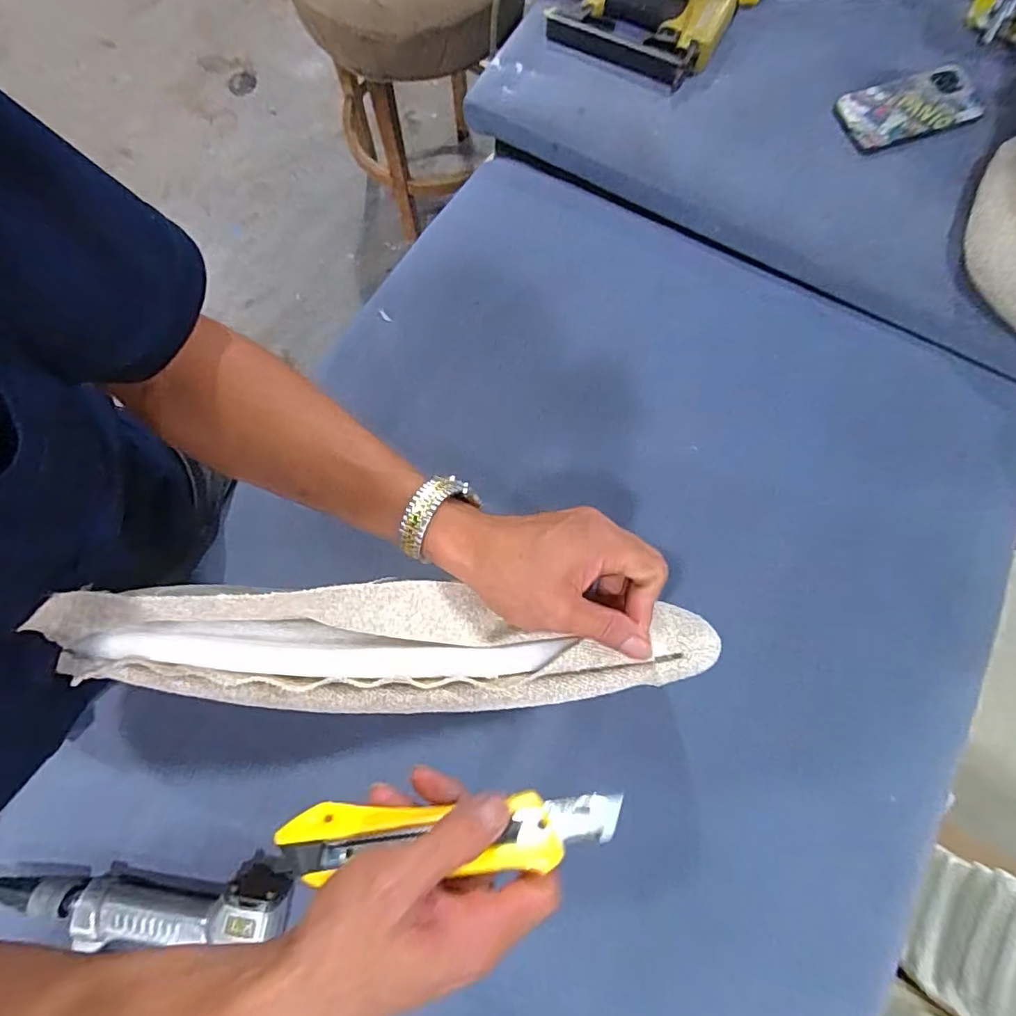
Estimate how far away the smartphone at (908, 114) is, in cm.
59.5
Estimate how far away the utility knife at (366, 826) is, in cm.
26.2
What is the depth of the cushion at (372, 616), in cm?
31.5
